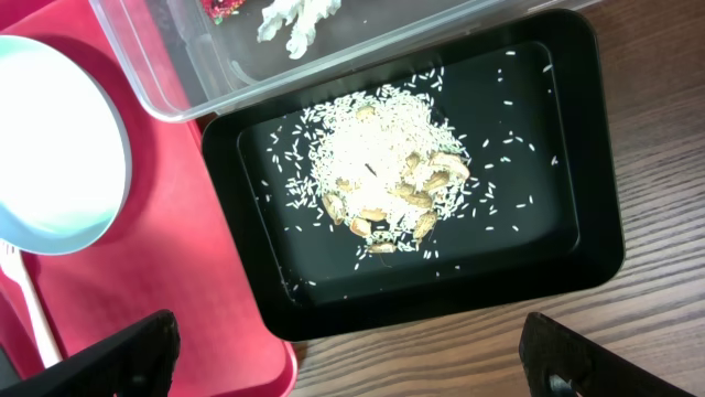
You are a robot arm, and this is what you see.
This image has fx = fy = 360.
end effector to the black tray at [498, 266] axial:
169 mm
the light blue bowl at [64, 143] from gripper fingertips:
342 mm
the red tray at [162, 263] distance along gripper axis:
202 mm
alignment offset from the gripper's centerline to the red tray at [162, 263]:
left 175 mm and down 121 mm
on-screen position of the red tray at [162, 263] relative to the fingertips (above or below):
above
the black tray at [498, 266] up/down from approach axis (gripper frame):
down 99 mm
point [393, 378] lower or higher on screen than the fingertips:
lower
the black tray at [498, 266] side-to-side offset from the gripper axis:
right 120 mm
